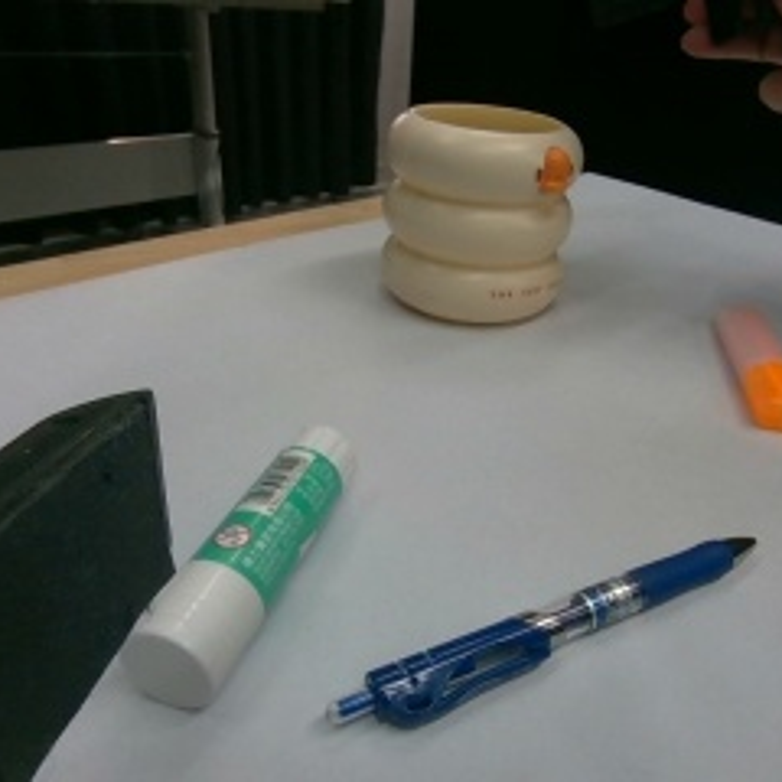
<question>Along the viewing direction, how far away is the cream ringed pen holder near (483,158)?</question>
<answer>13.0 in</answer>
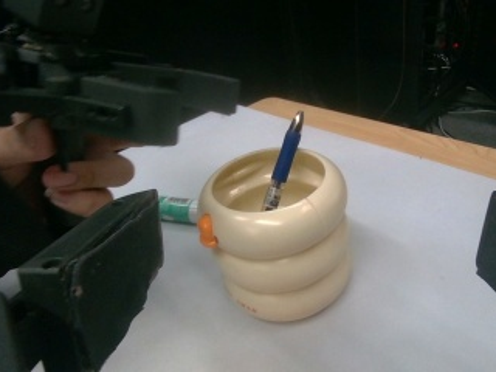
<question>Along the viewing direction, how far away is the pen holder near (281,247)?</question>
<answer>7.8 in</answer>
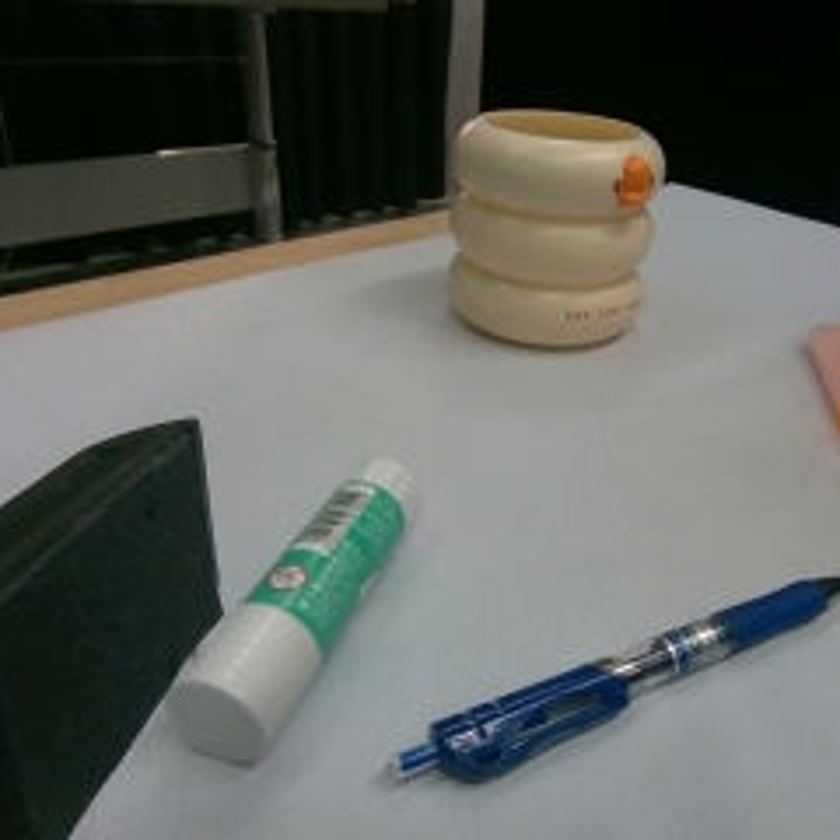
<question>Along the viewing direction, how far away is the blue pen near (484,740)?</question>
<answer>6.9 in</answer>
